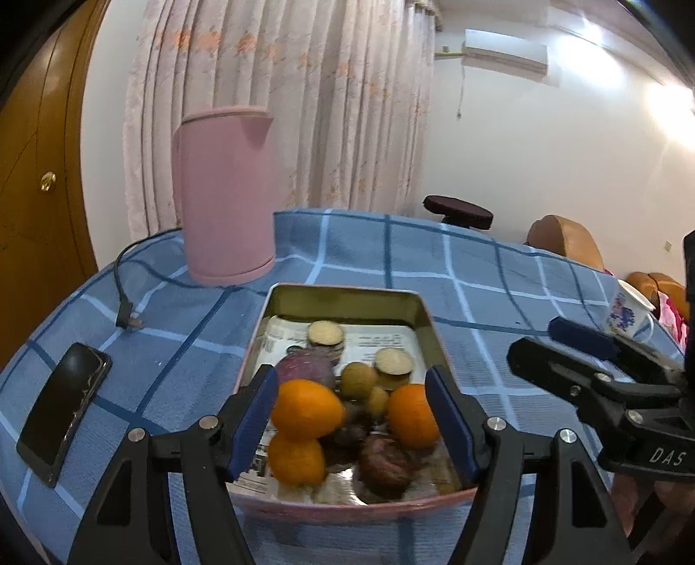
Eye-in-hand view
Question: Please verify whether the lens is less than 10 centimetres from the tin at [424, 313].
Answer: No.

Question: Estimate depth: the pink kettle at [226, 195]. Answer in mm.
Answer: 277 millimetres.

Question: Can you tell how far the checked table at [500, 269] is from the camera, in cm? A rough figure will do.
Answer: 42 centimetres.

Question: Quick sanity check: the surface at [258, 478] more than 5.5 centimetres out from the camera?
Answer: Yes.

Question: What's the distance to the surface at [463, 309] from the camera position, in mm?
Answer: 333 millimetres.

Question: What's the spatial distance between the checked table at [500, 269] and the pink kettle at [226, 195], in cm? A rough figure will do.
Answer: 44 centimetres.

